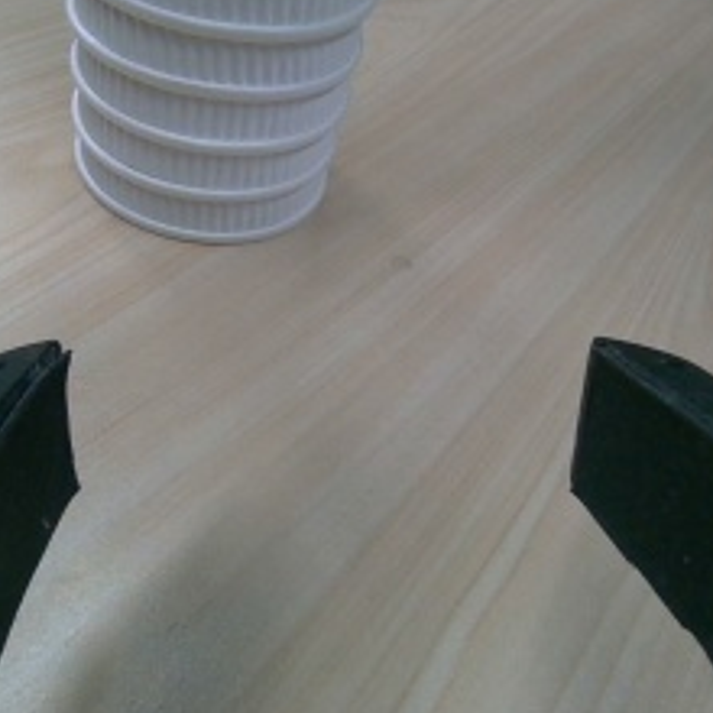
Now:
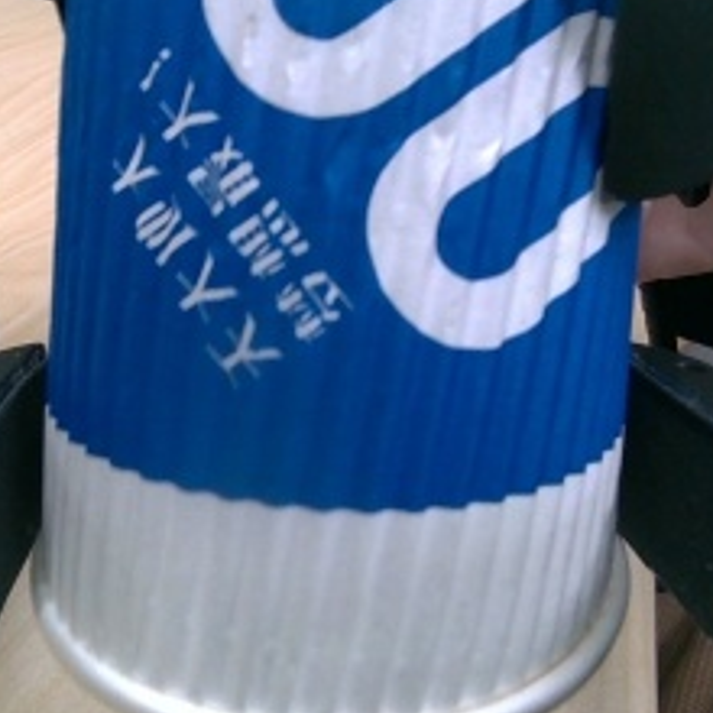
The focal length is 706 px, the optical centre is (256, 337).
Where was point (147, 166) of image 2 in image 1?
moved
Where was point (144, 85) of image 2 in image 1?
moved
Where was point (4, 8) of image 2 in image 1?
out of view
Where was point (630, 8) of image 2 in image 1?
moved
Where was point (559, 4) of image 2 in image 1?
moved
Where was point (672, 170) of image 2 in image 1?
moved
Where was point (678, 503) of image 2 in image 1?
on the gripper
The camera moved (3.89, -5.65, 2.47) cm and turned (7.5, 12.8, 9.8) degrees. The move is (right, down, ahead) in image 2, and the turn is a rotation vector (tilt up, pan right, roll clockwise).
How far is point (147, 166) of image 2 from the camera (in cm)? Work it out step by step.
Match in image 1: it moved, so can't triangulate
Depth by eye ≈ 6.7 cm
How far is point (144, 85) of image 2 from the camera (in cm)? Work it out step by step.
Match in image 1: it moved, so can't triangulate
Depth by eye ≈ 6.5 cm
